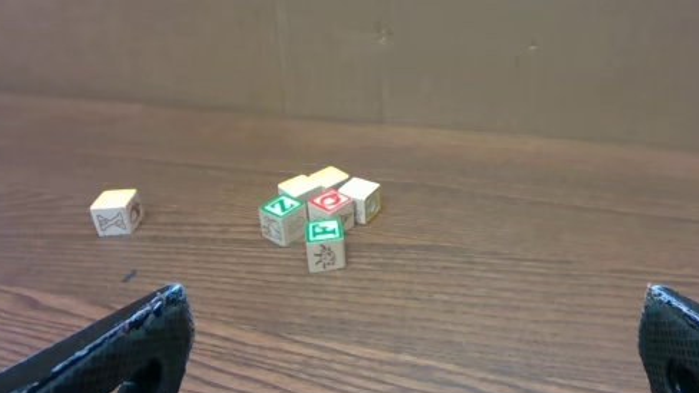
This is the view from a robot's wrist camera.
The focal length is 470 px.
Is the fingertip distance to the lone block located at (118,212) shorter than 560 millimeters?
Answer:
yes
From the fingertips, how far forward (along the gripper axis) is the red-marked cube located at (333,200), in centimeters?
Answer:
28.9
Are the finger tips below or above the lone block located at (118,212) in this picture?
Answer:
below
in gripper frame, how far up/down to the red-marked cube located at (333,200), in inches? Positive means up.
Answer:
-6.1
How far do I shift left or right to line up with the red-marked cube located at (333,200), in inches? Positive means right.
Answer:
-2.9
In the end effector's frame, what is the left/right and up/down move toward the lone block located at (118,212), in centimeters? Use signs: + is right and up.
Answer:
(-26.6, -16.0)
